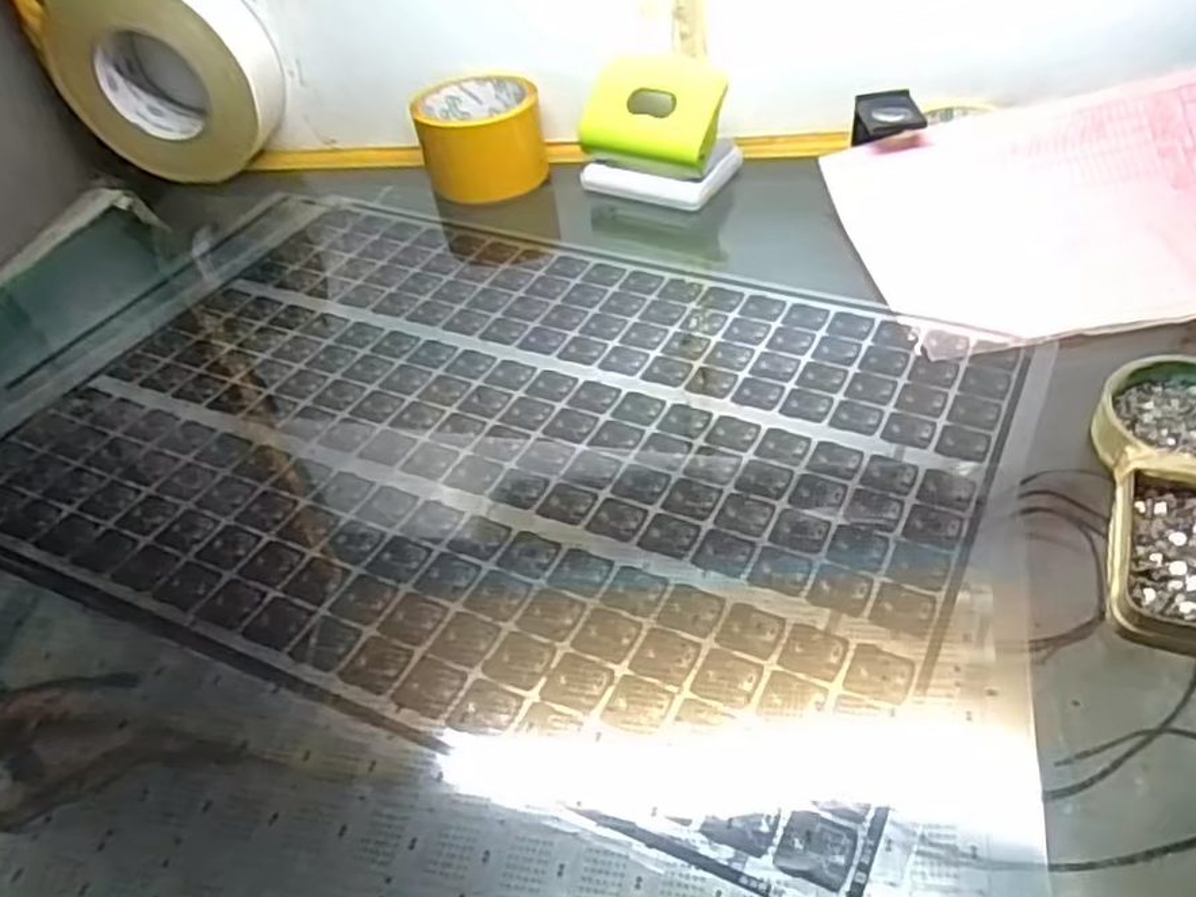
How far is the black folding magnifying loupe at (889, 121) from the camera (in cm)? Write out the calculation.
Endpoints: (850, 139), (927, 120)
Actual size ≈ 5.5 cm
Apparent size = √((927 - 850)² + (139 - 120)²) = 79 px
Focal length ≈ 840 px
Depth = focal length × actual size / apparent size = 840 × 5.5 / 79 = 58.5 cm
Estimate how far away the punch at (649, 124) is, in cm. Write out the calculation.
Endpoints: (580, 149), (739, 150)
Actual size ≈ 11.4 cm
Apparent size = √((739 - 580)² + (150 - 149)²) = 159 px
Depth = focal length × actual size / apparent size = 840 × 11.4 / 159 = 60.2 cm
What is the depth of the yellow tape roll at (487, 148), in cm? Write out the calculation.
Endpoints: (417, 139), (544, 139)
Actual size ≈ 9.7 cm
Apparent size = 544 - 417 = 127 px
Depth = focal length × actual size / apparent size = 840 × 9.7 / 127 = 64.2 cm
